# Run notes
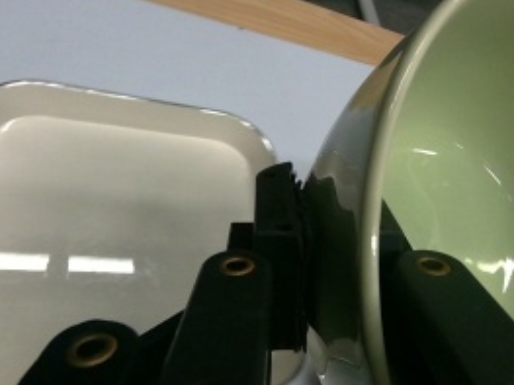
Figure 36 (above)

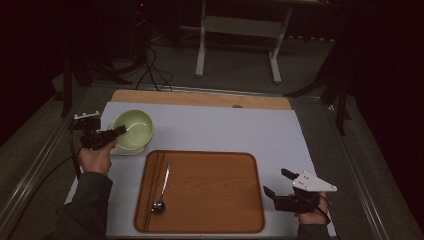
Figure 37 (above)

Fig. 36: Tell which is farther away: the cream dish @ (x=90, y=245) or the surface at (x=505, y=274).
The cream dish @ (x=90, y=245), I'd say.
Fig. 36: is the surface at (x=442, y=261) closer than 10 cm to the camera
yes
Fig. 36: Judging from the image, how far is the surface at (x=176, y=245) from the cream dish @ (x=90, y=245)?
The distance is about 4.0 cm.
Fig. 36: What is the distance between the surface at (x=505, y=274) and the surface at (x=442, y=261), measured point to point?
Somewhere around 11.3 cm.
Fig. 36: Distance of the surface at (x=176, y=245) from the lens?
It's 21.2 cm away.
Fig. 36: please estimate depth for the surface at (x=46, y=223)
Its depth is about 19.1 cm.
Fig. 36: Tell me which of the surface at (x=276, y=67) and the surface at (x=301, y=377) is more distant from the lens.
My answer is the surface at (x=276, y=67).
